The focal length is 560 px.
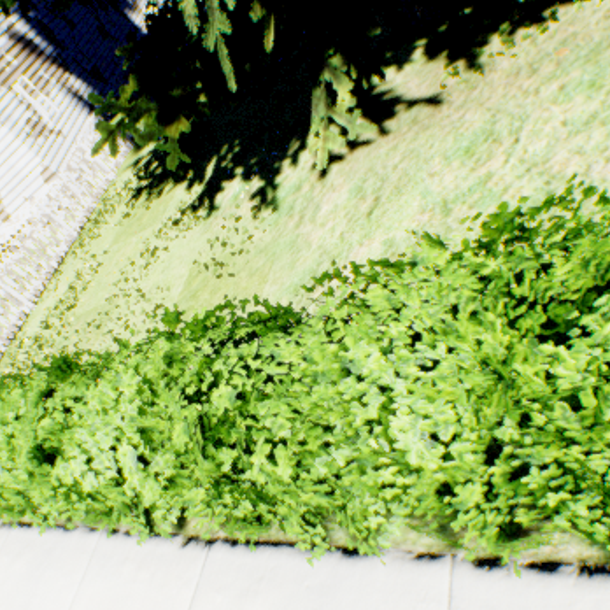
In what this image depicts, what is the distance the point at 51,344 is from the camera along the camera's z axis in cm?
1070

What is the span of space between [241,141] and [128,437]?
8.59m

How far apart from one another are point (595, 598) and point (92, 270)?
37.3ft

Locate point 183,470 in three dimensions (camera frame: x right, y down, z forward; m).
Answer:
(-0.88, 1.19, 3.86)

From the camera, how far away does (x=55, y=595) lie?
560 cm

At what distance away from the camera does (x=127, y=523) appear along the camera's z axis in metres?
5.20

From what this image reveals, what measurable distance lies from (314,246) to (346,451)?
454 cm

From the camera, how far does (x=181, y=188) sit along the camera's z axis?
11.8 metres

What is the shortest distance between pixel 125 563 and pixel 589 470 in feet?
14.7

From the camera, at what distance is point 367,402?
8.32 ft

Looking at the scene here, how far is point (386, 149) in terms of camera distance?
7.49 meters

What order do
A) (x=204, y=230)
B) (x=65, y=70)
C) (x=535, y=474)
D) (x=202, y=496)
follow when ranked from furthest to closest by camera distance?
(x=65, y=70)
(x=204, y=230)
(x=202, y=496)
(x=535, y=474)

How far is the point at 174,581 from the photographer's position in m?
4.75

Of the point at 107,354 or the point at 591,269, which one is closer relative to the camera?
the point at 591,269

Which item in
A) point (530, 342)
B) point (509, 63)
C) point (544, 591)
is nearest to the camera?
point (530, 342)

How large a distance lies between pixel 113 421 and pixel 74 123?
18.1m

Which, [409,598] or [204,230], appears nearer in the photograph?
[409,598]

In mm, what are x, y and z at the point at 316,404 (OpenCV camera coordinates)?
(43, 516, 2878)

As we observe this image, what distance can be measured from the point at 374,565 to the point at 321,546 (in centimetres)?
38

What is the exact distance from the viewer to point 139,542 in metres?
5.21

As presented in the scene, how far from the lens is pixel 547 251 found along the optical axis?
105 inches

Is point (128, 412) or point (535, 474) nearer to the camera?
point (535, 474)

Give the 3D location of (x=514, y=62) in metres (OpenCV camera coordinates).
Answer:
(2.34, -2.76, 6.96)
